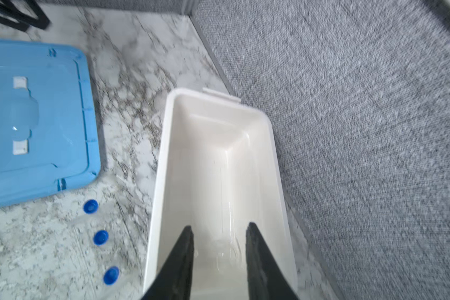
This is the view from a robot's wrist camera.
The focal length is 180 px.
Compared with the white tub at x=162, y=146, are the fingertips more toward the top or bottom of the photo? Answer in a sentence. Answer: The fingertips are nearer the bottom of the photo than the white tub at x=162, y=146.
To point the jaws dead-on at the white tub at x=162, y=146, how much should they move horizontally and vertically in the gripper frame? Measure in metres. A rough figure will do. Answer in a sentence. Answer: Aligning the claw with the white tub at x=162, y=146 in the gripper's frame takes 0.08 m to the left and 0.06 m down.
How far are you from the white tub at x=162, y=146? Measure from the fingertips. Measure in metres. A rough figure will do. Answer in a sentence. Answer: From the end effector fingertips to the white tub it is 0.21 m.
